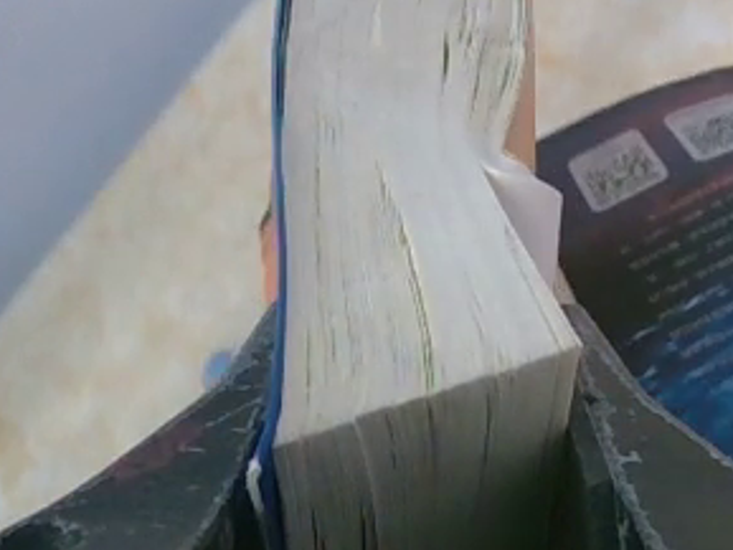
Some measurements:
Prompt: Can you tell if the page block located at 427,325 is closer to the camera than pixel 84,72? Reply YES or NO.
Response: YES.

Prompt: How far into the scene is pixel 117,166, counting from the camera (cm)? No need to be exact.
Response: Roughly 80cm.

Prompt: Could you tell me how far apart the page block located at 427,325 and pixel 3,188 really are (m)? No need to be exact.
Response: Roughly 0.71m.

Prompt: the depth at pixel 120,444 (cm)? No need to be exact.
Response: Roughly 62cm.

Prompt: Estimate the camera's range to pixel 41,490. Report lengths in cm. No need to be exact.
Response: Roughly 65cm.

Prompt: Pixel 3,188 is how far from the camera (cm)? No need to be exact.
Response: Roughly 76cm.

